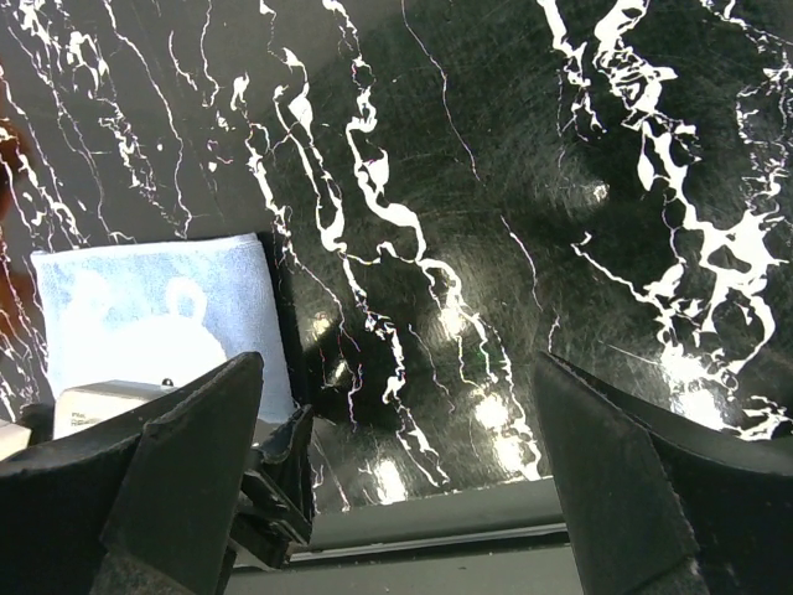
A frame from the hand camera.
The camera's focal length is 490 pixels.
Is the light blue towel @ (141, 312) inside 50 cm of the manipulator's finger tips? (yes/no)
yes

